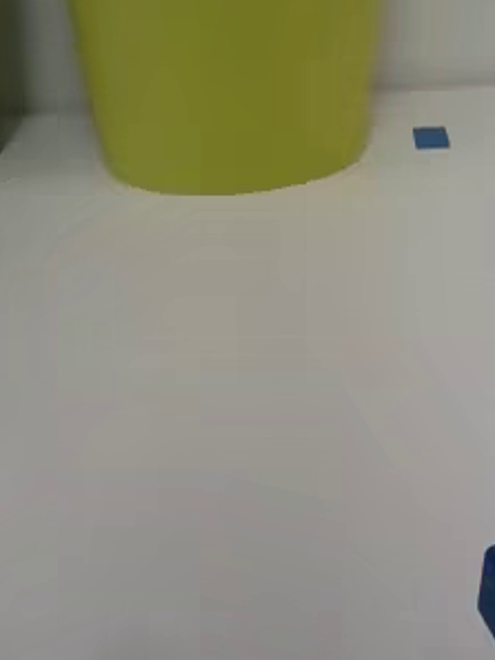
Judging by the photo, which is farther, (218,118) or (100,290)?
(218,118)

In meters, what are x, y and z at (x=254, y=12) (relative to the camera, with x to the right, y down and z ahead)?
(0.003, -0.150, 0.413)

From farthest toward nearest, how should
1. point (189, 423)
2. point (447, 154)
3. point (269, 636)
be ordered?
1. point (447, 154)
2. point (189, 423)
3. point (269, 636)

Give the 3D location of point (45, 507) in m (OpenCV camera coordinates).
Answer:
(-0.061, 0.053, 0.258)

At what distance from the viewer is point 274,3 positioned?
1.357 feet

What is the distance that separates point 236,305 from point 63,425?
3.82 inches

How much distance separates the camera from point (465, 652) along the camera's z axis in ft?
0.685

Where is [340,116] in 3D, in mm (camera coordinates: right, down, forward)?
(49, -113, 467)

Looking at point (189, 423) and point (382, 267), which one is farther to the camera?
point (382, 267)

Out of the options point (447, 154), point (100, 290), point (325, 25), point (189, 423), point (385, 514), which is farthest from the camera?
point (447, 154)

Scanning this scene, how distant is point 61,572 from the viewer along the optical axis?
0.235 m

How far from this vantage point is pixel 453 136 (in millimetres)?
519

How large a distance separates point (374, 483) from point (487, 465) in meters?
0.034

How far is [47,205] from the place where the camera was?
0.469 metres

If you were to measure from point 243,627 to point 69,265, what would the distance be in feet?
0.747

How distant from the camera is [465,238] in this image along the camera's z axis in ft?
1.311

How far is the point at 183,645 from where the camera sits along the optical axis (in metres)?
0.213

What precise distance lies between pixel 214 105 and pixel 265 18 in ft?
0.158

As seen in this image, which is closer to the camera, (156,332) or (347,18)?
(156,332)

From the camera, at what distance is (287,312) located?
1.156ft

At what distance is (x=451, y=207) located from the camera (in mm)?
433

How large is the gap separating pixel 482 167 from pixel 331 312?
17.2 cm

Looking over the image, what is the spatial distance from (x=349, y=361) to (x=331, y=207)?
14.0 centimetres
